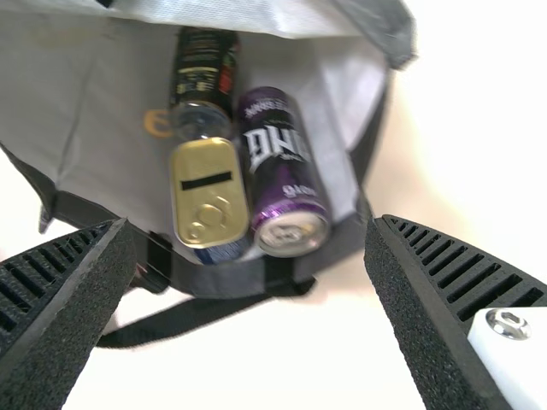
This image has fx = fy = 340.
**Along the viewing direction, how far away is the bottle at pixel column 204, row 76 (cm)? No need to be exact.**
From the viewpoint of this photo, the bottle at pixel column 204, row 76 is 30 cm away.

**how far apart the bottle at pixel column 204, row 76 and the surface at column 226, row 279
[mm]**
A string stretched from the bottle at pixel column 204, row 76 to the surface at column 226, row 279 would measure 180 mm.

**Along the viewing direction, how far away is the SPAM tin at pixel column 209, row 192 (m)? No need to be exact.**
Along the camera's viewing axis, the SPAM tin at pixel column 209, row 192 is 0.27 m out.

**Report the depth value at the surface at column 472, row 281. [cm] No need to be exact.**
The distance from the camera to the surface at column 472, row 281 is 8 cm.

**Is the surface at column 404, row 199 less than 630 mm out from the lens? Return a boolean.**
True

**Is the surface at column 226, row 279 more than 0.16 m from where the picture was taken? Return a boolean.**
True

